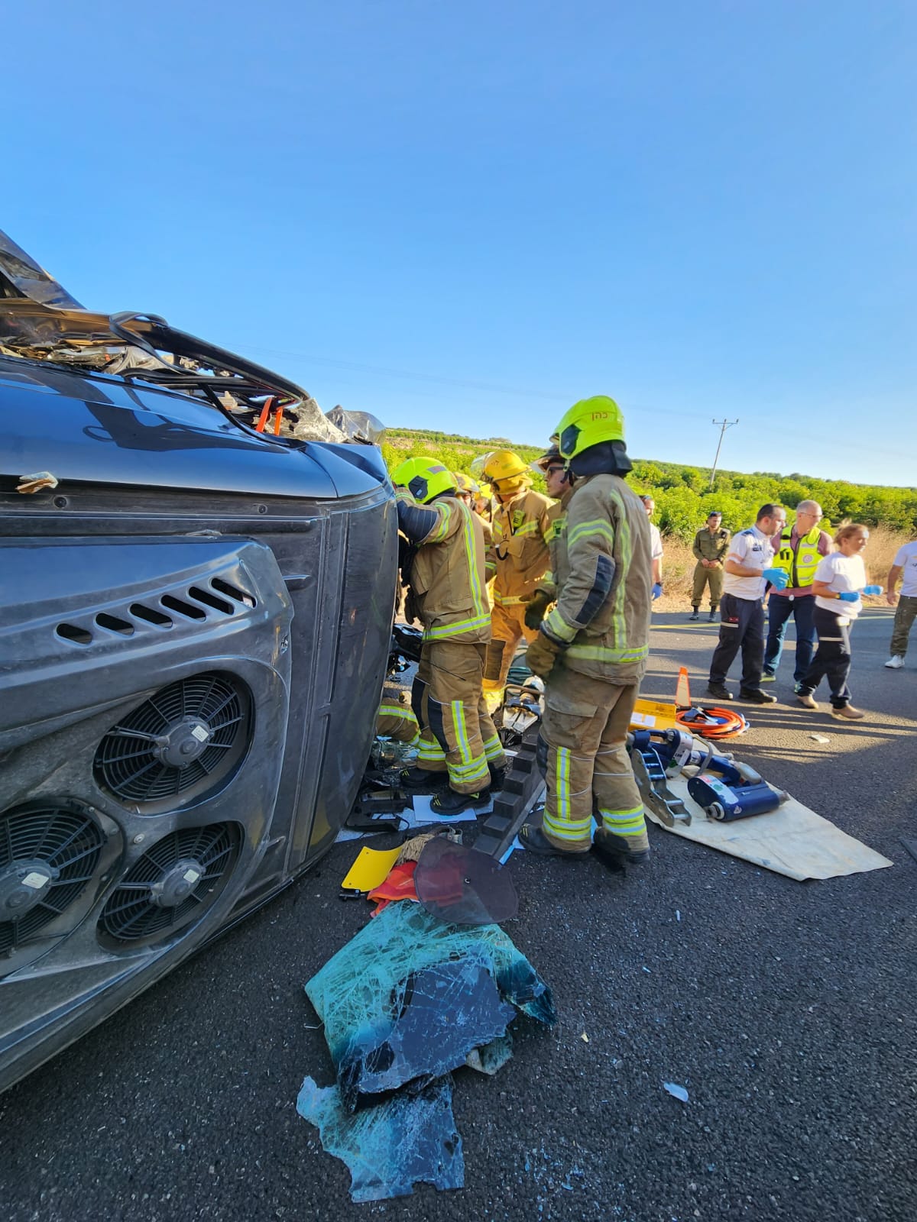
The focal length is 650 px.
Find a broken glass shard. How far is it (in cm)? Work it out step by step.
Location: (403, 958)
Edges: (309, 997), (529, 963)
Apparent size = sqrt((529 - 309)**2 + (997 - 963)**2) = 223 px
Actual size ~ 67.6 cm
Depth = focal length * actual size / apparent size = 650 * 67.6 / 223 = 197.0 cm
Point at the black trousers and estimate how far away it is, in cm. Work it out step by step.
Location: (831, 657)
Edges: (831, 611), (834, 706)
Apparent size = sqrt((834 - 831)**2 + (706 - 611)**2) = 95 px
Actual size ~ 71.9 cm
Depth = focal length * actual size / apparent size = 650 * 71.9 / 95 = 491.9 cm
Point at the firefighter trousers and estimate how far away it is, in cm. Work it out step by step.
Location: (588, 761)
Edges: (576, 672), (588, 848)
Apparent size = sqrt((588 - 576)**2 + (848 - 672)**2) = 176 px
Actual size ~ 73.6 cm
Depth = focal length * actual size / apparent size = 650 * 73.6 / 176 = 271.8 cm
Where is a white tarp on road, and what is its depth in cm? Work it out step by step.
Location: (779, 840)
Edges: (647, 810), (892, 864)
Apparent size = sqrt((892 - 647)**2 + (864 - 810)**2) = 251 px
Actual size ~ 114.5 cm
Depth = focal length * actual size / apparent size = 650 * 114.5 / 251 = 296.5 cm
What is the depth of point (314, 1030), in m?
1.920
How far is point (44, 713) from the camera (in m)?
1.407
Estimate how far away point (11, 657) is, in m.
1.347
